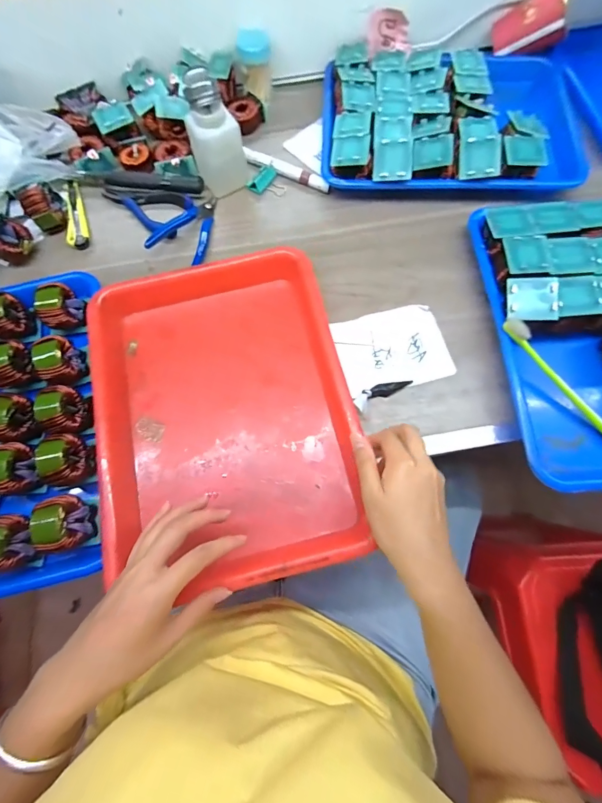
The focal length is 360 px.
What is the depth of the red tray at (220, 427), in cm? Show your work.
Edges: (234, 259), (234, 591)
Physical span across the view ~ 34.9 cm
Apparent span = 591 - 259 = 332 px
Depth = focal length * physical span / apparent span = 360 * 34.9 / 332 = 37.8 cm
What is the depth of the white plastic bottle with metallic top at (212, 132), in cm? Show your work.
Edges: (197, 68), (228, 195)
Physical span across the view ~ 15.8 cm
Apparent span = sqrt((228 - 197)**2 + (195 - 68)**2) = 131 px
Depth = focal length * physical span / apparent span = 360 * 15.8 / 131 = 43.4 cm
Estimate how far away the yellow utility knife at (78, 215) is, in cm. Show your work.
Edges: (77, 183), (78, 250)
Physical span across the view ~ 8.9 cm
Apparent span = sqrt((78 - 77)**2 + (250 - 183)**2) = 67 px
Depth = focal length * physical span / apparent span = 360 * 8.9 / 67 = 47.8 cm
